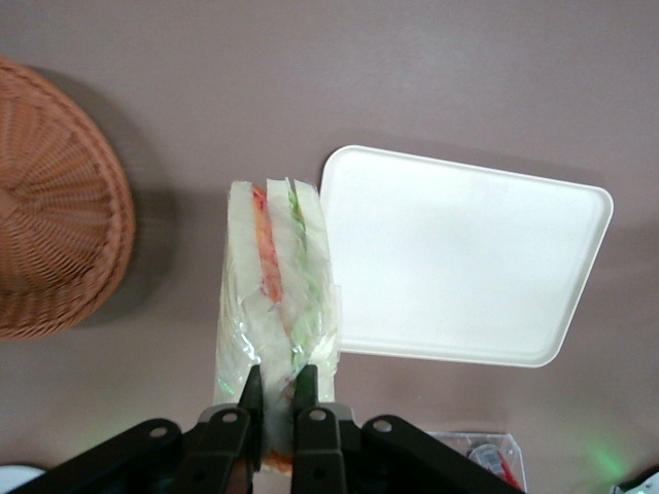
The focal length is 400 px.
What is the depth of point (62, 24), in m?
0.398
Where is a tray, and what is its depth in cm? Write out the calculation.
Location: (462, 257)
Edge pixels: (438, 359), (472, 165)
Size in pixels = sqrt((472 - 438)^2 + (359 - 165)^2) = 197 px
True size: about 27.1 cm
Distance from the camera = focal length * true size / size in pixels = 400 * 27.1 / 197 = 55.0 cm
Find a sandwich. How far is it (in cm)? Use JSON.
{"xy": [274, 289], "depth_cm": 15.7}
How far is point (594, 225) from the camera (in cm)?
52.5
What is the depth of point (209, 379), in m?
0.545
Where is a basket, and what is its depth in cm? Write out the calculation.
Location: (56, 206)
Edge pixels: (67, 99), (67, 327)
Size in pixels = 327 - 99 = 228 px
True size: about 23.9 cm
Distance from the camera = focal length * true size / size in pixels = 400 * 23.9 / 228 = 41.9 cm
